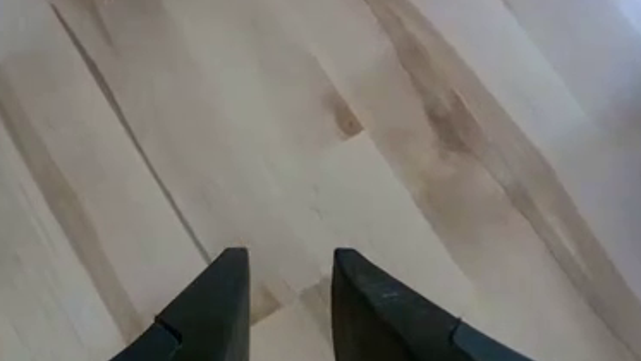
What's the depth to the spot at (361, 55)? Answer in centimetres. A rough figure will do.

25 cm.

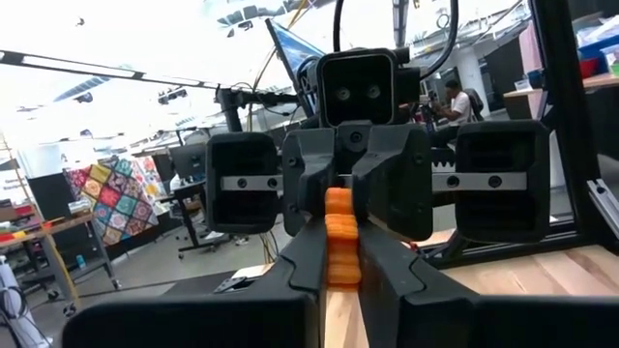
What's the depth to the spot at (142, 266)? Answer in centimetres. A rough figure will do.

444 cm.

